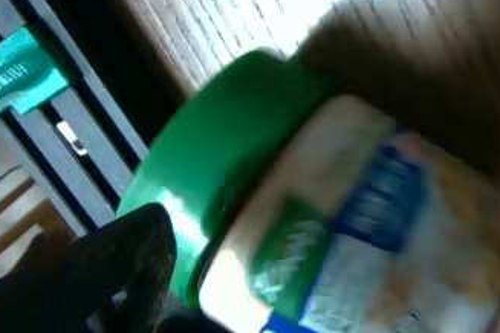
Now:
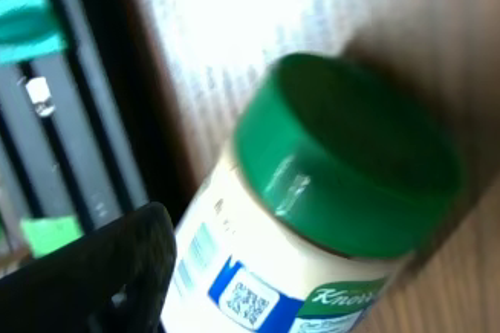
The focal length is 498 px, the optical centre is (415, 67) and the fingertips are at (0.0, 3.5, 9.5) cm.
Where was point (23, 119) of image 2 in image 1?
[64, 161]
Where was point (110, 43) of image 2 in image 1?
[109, 68]
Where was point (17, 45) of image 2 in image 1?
[28, 89]
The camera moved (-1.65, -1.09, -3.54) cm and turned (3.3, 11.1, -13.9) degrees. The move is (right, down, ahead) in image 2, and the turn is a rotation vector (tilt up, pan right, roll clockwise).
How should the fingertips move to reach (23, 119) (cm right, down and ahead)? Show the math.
Same point in image 1: (64, 161)
Lens distortion: small
With the camera's turn undone = (64, 161) rotated by (-3.3, -11.1, 13.9) degrees = (-129, 93)
Parallax in x = -129 − 23 = -152 px
Pixels from centre = -129 − 415 = -544 px
Depth = (focal length × move right − pixels from centre × move ahead) / parallax = (498 × (-1.65) − (-544) × (-3.54)) / (-152) = (-821.7 − 1925.76) / (-152) = -2747.46 / (-152) = 18.1 cm
Right of the camera ≈ -14.5 cm
Down from the camera ≈ 1.9 cm
Offset = (right, down, depth) − fingertips = (-14.5, 1.9, 18.1) − (0.0, 3.5, 9.5) = (-14.5, -1.6, 8.6) cm
Is that point where the fingertips would close? no
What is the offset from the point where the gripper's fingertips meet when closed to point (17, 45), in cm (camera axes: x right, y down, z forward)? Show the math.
Same point in image 1: (28, 89)
Lens distortion: small
With the camera's turn undone = (28, 89) rotated by (-3.3, -11.1, 13.9) degrees = (-151, -1)
Parallax in x = -151 − 17 = -168 px
Pixels from centre = -151 − 415 = -566 px
Depth = (focal length × move right − pixels from centre × move ahead) / parallax = (498 × (-1.65) − (-566) × (-3.54)) / (-168) = (-821.7 − 2003.64) / (-168) = -2825.34 / (-168) = 16.8 cm
Right of the camera ≈ -13.6 cm
Down from the camera ≈ -0.8 cm
Offset = (right, down, depth) − fingertips = (-13.6, -0.8, 16.8) − (0.0, 3.5, 9.5) = (-13.6, -4.3, 7.3) cm
Is that point where the fingertips would close? no
